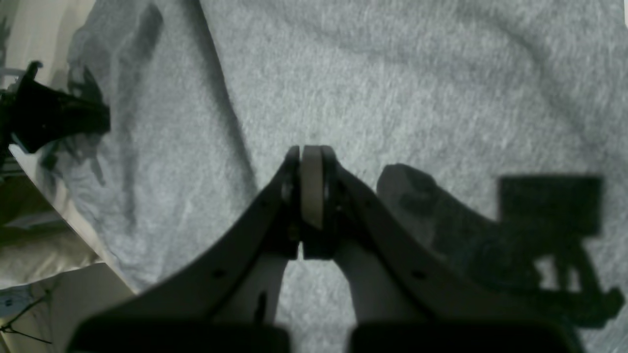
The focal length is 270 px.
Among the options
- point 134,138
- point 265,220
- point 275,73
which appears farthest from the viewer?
point 134,138

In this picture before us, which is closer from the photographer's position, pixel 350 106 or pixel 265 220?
pixel 265 220

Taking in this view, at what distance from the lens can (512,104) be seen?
14.4 centimetres

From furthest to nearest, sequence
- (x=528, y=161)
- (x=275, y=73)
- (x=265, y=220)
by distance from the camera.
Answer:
(x=275, y=73), (x=528, y=161), (x=265, y=220)

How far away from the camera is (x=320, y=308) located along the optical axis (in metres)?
0.206

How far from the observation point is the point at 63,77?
13.57 inches

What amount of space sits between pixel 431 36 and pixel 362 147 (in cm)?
7.7

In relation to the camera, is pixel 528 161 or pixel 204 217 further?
pixel 204 217

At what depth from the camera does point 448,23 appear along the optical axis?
153 mm

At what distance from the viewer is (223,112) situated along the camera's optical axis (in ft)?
0.757

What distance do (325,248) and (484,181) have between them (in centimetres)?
11.0

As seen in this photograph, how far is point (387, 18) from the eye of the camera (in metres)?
0.166

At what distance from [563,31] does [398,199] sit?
0.120 metres

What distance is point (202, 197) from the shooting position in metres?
0.250

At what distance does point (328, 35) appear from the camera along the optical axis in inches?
7.30

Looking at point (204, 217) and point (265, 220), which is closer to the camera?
point (265, 220)

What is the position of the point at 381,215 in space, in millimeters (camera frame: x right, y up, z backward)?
(20, -12, -80)

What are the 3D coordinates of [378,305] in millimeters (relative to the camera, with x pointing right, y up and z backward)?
(16, -34, -70)

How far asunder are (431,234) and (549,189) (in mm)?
64

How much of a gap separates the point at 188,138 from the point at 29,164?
34.5 centimetres

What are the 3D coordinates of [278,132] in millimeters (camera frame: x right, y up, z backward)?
(-29, 35, -210)

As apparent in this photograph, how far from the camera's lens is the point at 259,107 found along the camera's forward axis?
215 millimetres
